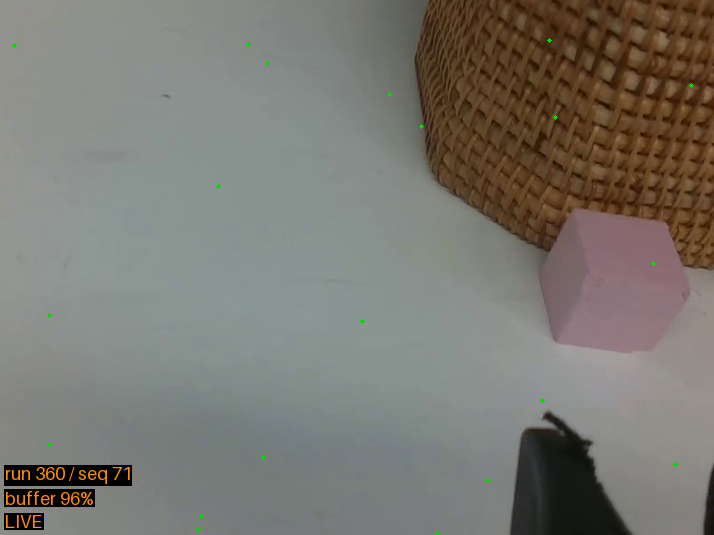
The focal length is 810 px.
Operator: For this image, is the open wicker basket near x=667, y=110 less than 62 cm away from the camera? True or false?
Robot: True
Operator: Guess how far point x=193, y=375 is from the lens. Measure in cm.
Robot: 24.7 cm
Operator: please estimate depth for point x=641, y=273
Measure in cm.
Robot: 27.2 cm
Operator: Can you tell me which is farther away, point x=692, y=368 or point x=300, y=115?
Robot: Point x=300, y=115
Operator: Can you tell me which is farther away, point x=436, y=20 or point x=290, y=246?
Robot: Point x=436, y=20
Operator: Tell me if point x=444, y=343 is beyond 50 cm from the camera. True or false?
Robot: False
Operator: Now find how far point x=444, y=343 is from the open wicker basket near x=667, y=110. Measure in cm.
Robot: 10.7 cm
